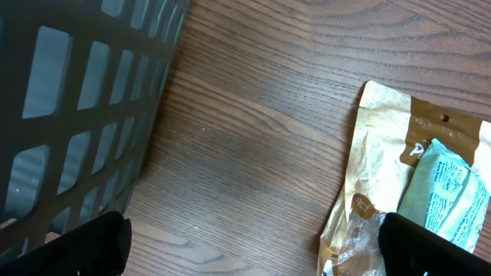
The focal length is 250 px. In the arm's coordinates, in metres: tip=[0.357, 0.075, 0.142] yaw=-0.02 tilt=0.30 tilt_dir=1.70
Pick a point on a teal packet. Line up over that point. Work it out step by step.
Teal packet: pixel (446, 199)
Spot straight below the gripper: (252, 148)
Error right in the image ≈ 0.154 m
Error up in the image ≈ -0.029 m
Image right, in the arm's axes = (cos(yaw), sin(yaw)) = (cos(-0.02), sin(-0.02)) = (1.000, -0.020)
Image up, in the arm's axes = (-sin(yaw), cos(yaw)) = (0.020, 1.000)
Move = error right · image right + error up · image up = 0.154 · (1.000, -0.020) + (-0.029) · (0.020, 1.000) = (0.153, -0.032) m
Target = tip + move = (0.357, 0.075) + (0.153, -0.032) = (0.510, 0.043) m
Length of the move = √(0.153² + (-0.032)²) = 0.156 m
Already lined up (within 0.02 m)? 0.156 ≥ 0.02, so no
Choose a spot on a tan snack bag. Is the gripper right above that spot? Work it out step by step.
Tan snack bag: pixel (401, 121)
Spot straight below the gripper: (252, 148)
Error right in the image ≈ 0.130 m
Error up in the image ≈ 0.030 m
Image right, in the arm's axes = (cos(yaw), sin(yaw)) = (cos(-0.02), sin(-0.02)) = (1.000, -0.020)
Image up, in the arm's axes = (-sin(yaw), cos(yaw)) = (0.020, 1.000)
Move = error right · image right + error up · image up = 0.130 · (1.000, -0.020) + 0.030 · (0.020, 1.000) = (0.131, 0.027) m
Target = tip + move = (0.357, 0.075) + (0.131, 0.027) = (0.488, 0.102) m
Length of the move = √(0.131² + 0.027²) = 0.134 m
Lined up (within 0.02 m)? 0.134 ≥ 0.02, so no
